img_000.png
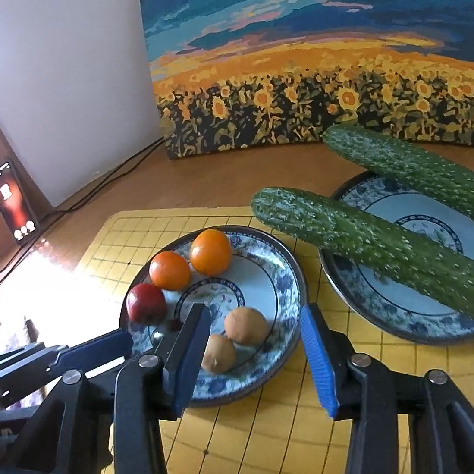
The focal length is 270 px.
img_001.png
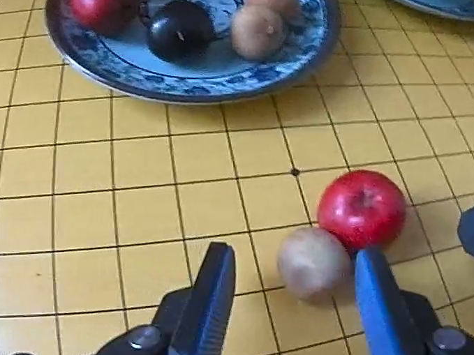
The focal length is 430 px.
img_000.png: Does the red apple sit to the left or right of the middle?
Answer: left
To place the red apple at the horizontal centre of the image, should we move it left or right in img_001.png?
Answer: left
